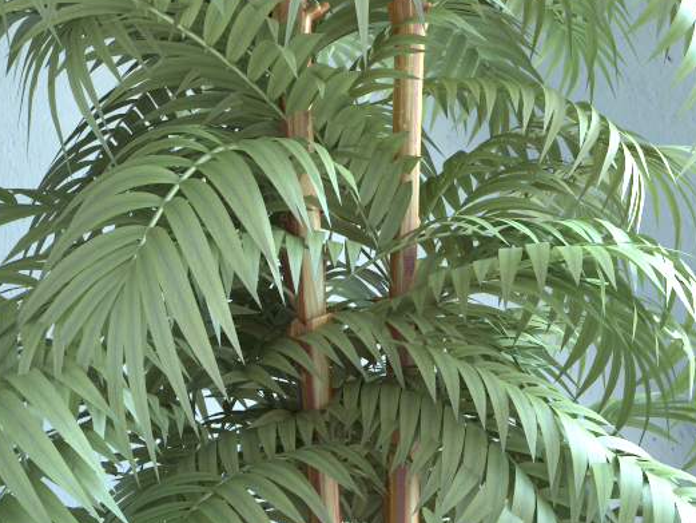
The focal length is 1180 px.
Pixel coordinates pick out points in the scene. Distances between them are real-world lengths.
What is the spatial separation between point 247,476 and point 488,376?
0.18 m

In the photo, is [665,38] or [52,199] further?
[52,199]

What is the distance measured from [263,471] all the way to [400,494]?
189 mm

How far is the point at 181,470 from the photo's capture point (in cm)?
87

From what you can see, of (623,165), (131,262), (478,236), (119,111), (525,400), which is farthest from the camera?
(119,111)

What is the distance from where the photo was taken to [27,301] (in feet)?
2.39

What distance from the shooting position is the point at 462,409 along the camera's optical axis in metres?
0.88

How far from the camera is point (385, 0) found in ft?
3.33

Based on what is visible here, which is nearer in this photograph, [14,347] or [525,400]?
[14,347]

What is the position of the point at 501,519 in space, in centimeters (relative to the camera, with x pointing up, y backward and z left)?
(-17, -79, -10)

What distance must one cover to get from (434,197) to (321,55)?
1.34ft

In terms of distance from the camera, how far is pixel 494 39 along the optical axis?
1.19 metres

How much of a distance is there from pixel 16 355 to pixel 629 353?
0.52 m

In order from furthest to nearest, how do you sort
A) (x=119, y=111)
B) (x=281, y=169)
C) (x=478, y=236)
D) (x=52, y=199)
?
(x=119, y=111) → (x=478, y=236) → (x=52, y=199) → (x=281, y=169)

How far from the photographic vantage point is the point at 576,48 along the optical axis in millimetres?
1250

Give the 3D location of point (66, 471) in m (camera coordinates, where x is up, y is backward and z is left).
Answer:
(-0.11, -0.64, 0.15)

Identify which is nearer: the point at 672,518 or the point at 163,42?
the point at 672,518

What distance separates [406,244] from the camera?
37.9 inches

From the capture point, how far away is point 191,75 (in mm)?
884

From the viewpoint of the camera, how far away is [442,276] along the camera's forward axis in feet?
2.88

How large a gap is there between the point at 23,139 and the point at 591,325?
118 centimetres

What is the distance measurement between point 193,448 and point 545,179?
397mm

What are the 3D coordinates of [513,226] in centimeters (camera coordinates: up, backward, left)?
(3, -97, -14)
